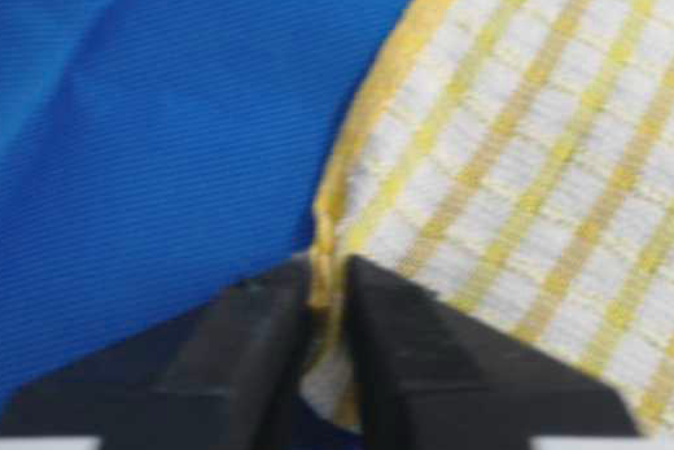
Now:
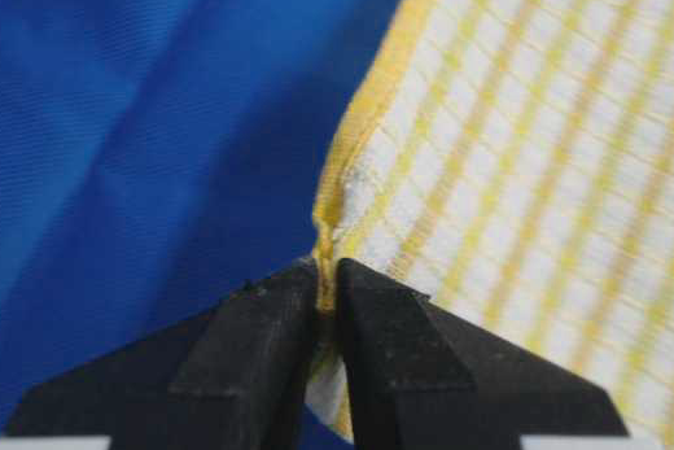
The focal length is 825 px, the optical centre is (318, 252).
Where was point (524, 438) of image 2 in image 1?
on the gripper
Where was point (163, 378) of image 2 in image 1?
on the gripper
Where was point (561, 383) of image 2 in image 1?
on the gripper
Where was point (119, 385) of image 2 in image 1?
on the gripper
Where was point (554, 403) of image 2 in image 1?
on the gripper
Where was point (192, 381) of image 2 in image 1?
on the gripper
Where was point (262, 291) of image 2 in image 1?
on the gripper
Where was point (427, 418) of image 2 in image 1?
on the gripper
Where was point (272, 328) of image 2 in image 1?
on the gripper
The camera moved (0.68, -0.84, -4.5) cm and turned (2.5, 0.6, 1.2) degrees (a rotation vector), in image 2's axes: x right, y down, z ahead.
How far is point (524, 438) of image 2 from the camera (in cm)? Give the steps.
Match in image 1: it moves with the camera, so can't triangulate
Estimated depth ≈ 8.2 cm
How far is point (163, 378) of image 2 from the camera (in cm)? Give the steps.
Match in image 1: it moves with the camera, so can't triangulate
Estimated depth ≈ 9.5 cm
